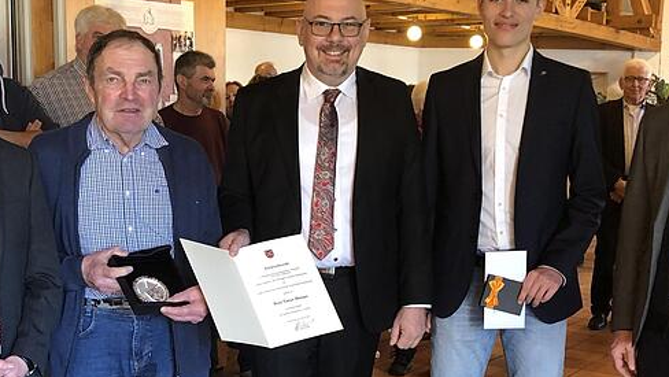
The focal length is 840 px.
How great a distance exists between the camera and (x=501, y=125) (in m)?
2.34

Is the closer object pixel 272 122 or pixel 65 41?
pixel 272 122

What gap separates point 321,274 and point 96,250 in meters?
0.60

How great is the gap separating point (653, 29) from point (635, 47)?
381mm

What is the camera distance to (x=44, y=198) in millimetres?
2123

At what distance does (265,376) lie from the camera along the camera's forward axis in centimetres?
238

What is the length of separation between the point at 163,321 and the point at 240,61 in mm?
9059

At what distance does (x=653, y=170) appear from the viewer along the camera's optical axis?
2.24m

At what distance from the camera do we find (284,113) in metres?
2.39

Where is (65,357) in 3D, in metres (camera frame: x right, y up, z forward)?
(-0.68, -0.42, 2.15)

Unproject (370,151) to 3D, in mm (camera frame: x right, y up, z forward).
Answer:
(101, 102, 2337)

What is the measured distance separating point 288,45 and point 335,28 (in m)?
9.59

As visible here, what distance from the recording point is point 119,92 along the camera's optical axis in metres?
2.14

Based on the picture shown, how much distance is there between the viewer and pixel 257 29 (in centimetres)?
1112

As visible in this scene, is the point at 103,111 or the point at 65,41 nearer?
the point at 103,111

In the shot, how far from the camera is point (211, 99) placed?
4627mm

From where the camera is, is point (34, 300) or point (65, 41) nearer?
point (34, 300)

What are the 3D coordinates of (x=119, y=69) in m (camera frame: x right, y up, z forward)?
(-0.53, 0.30, 2.14)

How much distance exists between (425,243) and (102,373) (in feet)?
3.04

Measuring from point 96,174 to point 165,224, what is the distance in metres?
0.21

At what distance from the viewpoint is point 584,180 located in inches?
91.3
